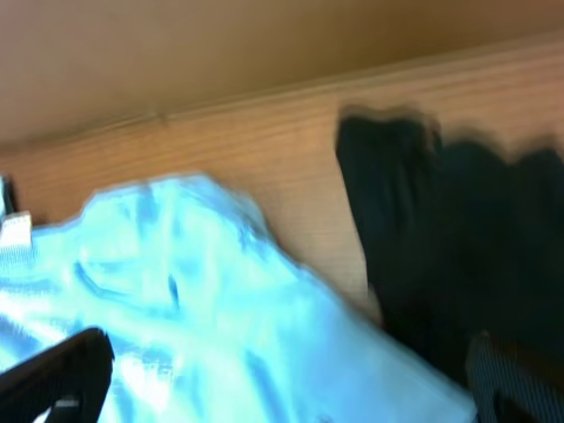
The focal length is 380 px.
> would 3in of forward travel leave the gripper short of the white tag
A) No
B) Yes
B
> How far forward is the light blue T-shirt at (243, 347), measured from the fingertips along where the gripper points?
A) 2.5in
B) 0.7in
C) 1.3in
D) 4.7in
D
